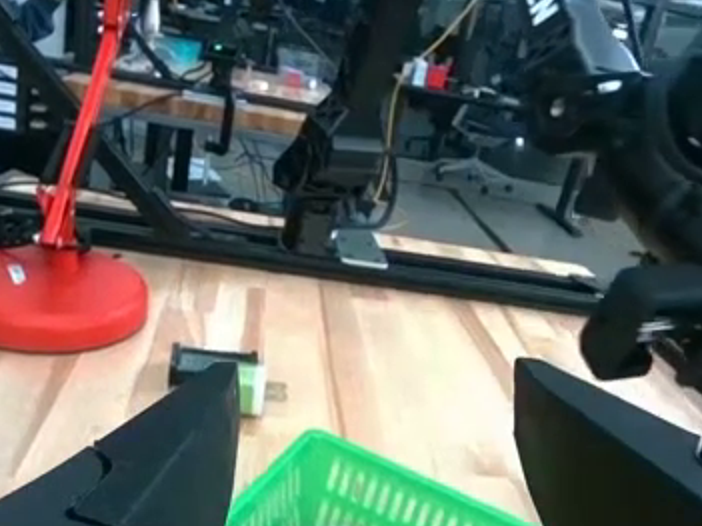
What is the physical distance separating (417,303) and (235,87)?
1.214 meters

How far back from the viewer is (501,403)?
0.516m

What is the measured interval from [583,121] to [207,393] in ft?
1.141

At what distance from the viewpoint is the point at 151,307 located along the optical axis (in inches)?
21.48

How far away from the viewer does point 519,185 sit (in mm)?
4937

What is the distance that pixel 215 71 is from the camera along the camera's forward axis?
1712 mm

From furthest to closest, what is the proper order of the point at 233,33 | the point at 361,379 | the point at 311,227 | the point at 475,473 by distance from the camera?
the point at 233,33 > the point at 311,227 > the point at 361,379 > the point at 475,473

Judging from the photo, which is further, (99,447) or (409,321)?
(409,321)

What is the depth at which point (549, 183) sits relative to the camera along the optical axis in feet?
16.270

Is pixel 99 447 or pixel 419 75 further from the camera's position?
pixel 419 75

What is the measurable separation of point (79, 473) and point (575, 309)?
2.363 ft

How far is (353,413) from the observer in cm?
46.1

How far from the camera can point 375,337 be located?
582 millimetres

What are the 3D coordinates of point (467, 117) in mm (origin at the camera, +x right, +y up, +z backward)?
(824, 1039, -4718)

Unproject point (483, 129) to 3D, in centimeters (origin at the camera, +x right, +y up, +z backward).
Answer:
(94.7, 96.3, -476.5)

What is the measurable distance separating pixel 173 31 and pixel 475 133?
327.5cm

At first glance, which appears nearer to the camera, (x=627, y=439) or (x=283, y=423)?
(x=627, y=439)

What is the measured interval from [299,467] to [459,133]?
4.629m

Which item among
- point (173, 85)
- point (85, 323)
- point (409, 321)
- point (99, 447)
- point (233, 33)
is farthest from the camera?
point (233, 33)

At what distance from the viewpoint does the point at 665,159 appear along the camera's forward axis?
35.5cm

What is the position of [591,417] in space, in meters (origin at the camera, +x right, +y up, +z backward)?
(0.030, -0.019, -0.082)

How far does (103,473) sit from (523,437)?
2.47 inches

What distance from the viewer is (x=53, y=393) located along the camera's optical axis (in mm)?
410
